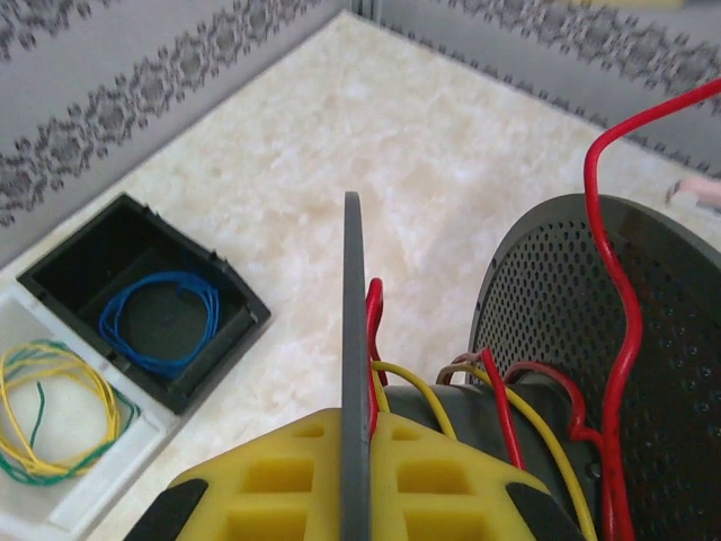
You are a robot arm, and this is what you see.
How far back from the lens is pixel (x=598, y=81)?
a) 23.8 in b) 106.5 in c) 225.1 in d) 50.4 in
a

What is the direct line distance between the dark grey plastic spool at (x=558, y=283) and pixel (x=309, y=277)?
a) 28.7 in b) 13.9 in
b

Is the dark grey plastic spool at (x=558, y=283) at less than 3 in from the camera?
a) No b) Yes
a

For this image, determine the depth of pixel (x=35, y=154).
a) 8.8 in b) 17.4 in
b

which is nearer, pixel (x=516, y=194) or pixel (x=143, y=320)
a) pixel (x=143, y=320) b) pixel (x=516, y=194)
a

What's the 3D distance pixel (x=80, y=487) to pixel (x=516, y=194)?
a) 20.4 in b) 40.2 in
a

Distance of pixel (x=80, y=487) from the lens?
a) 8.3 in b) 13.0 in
b

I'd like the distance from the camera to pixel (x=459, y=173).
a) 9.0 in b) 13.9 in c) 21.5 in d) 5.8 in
c

